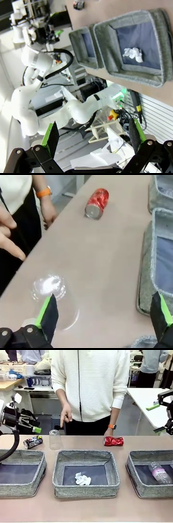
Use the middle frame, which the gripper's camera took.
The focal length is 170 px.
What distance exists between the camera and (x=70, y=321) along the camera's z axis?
325mm

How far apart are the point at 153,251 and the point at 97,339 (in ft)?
0.66

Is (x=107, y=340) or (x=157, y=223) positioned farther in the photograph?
(x=157, y=223)

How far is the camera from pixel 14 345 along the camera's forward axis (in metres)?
0.09

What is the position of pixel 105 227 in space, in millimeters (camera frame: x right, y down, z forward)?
(55, -102, 500)

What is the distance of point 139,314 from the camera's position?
332 millimetres

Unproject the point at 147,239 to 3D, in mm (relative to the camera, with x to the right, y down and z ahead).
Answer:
(150, -53, 407)

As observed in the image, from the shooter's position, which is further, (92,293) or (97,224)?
(97,224)

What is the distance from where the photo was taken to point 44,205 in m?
0.61

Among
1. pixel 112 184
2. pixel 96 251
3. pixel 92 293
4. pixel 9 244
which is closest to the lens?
pixel 9 244

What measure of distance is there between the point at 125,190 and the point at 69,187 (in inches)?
75.18

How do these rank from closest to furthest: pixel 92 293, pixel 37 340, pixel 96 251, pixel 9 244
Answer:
pixel 37 340, pixel 9 244, pixel 92 293, pixel 96 251

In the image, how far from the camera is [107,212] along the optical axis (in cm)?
54.5

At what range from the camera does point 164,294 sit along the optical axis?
26.0 cm

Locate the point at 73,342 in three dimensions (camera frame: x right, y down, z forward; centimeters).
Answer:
(-2.6, 15.2, 29.8)

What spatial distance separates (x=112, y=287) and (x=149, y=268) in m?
0.10

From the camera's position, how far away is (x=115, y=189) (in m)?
0.65

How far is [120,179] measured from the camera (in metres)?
0.72

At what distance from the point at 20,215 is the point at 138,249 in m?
0.38

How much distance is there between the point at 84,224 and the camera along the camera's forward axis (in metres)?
0.51

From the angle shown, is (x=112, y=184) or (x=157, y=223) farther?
(x=112, y=184)

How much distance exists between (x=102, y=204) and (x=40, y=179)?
251 mm

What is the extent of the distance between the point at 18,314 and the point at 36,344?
0.28 metres
